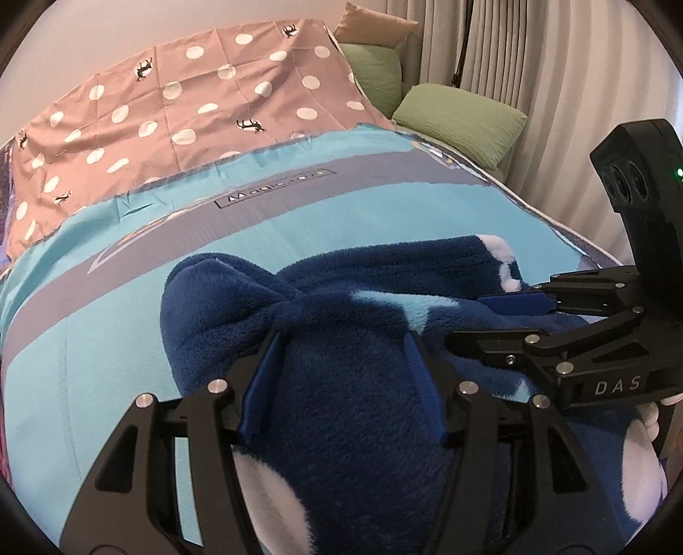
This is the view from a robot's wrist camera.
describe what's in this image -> Black gripper jaws are pressed into a bunched navy plush fabric with pale patches on a bed, with cushions and a curtain behind.
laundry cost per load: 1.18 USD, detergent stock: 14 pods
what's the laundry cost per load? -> The laundry cost is 1.18 USD per load.
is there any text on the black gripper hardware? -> Yes, it reads DAS.
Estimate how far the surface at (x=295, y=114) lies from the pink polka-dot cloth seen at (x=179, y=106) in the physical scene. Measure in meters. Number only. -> 0.402
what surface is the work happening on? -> A bed with a blue and grey striped cover.
